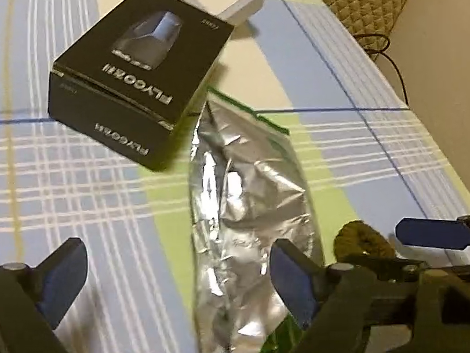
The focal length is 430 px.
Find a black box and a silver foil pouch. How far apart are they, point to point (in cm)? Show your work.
Black box: pixel (128, 80), depth ~ 24.3 cm
Silver foil pouch: pixel (250, 198), depth ~ 22.6 cm
Gap in the image plane ~ 9.3 cm
Depth gap = 24.3 - 22.6 = 1.7 cm
Total distance = sqrt(gap in the image plane**2 + depth gap**2) = sqrt(9.3**2 + 1.7**2) = 9.5 cm
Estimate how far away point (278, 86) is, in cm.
36.1
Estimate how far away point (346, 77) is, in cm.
41.2
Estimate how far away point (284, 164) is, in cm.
24.5
